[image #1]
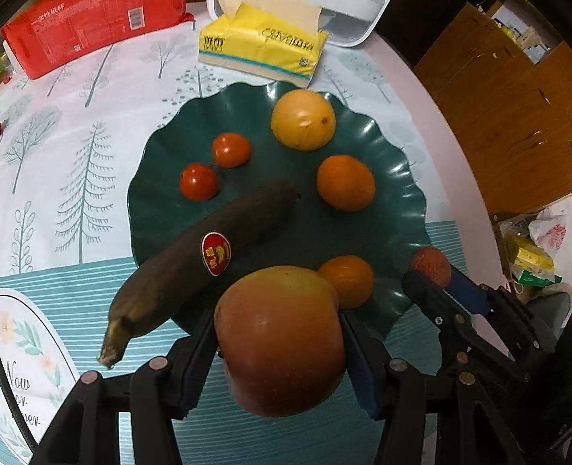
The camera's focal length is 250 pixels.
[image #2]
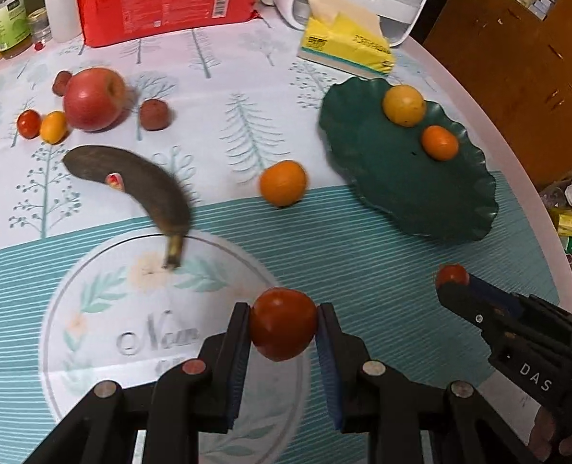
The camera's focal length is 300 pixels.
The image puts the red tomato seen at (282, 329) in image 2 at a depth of 106 millimetres.
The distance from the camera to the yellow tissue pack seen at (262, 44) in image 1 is 205 millimetres.
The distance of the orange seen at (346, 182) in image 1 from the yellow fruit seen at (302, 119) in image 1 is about 60 millimetres.
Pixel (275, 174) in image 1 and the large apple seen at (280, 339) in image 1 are 147 millimetres apart.
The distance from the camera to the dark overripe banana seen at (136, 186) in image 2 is 202 millimetres.
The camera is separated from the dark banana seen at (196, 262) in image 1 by 128 millimetres.
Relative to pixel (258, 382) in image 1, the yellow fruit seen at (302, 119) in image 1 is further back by 105 millimetres.
